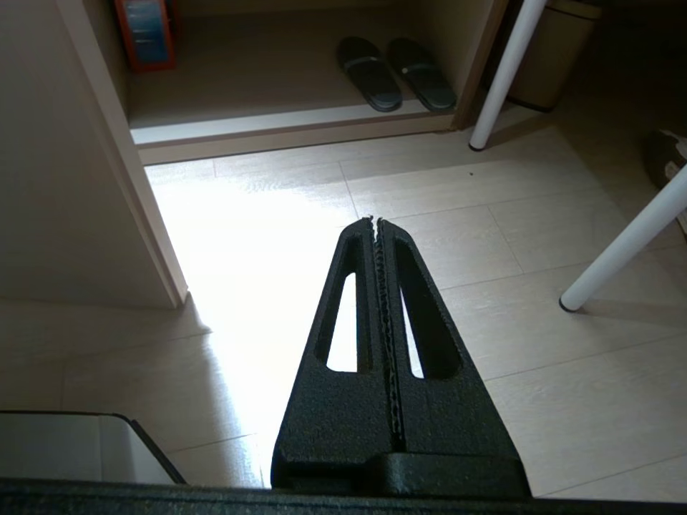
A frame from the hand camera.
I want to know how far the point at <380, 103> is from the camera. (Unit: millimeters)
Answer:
1133
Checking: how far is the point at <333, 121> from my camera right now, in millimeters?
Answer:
1106
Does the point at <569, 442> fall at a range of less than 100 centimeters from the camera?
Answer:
Yes
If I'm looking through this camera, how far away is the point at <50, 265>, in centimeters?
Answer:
72.9
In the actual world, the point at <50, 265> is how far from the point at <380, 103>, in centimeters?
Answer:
79.9
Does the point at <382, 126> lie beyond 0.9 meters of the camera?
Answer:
Yes
